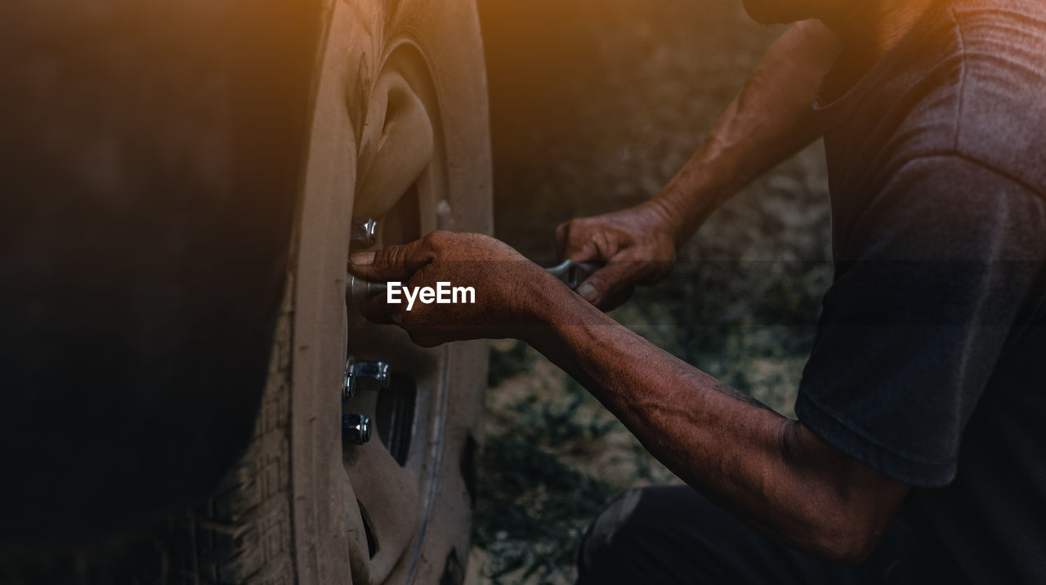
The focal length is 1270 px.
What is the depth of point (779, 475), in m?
0.771
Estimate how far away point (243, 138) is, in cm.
64.1
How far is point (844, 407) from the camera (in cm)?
73.3
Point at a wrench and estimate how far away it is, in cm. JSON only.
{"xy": [559, 270], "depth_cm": 97.4}
